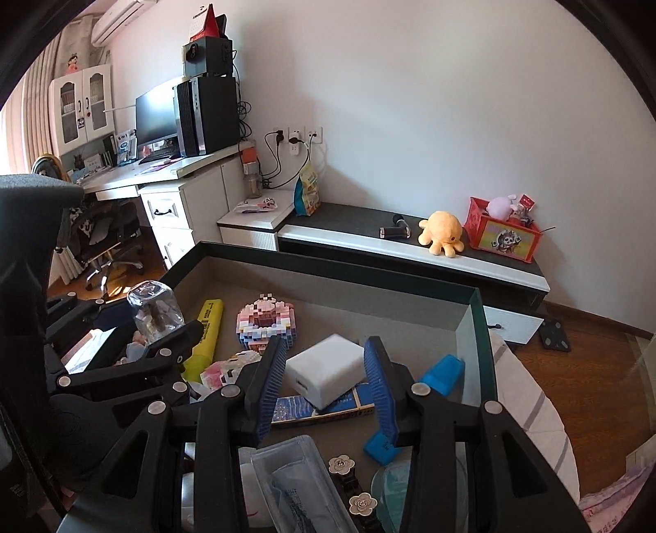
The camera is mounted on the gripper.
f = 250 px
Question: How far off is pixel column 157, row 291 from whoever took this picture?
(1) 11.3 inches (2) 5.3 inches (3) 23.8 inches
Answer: (2)

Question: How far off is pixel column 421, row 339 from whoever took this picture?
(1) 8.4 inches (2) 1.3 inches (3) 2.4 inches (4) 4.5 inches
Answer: (1)

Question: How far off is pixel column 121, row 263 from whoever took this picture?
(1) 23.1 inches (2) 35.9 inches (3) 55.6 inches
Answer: (3)

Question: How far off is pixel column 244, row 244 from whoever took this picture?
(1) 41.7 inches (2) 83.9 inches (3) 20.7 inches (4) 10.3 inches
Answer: (1)

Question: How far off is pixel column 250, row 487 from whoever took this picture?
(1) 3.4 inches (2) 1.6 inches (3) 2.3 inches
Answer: (1)

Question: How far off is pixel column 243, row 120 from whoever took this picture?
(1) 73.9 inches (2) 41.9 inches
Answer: (2)

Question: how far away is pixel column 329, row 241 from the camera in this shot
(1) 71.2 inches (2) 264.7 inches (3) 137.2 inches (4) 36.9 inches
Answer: (4)

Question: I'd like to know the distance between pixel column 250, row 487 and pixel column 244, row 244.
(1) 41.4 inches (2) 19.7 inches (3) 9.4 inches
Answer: (1)

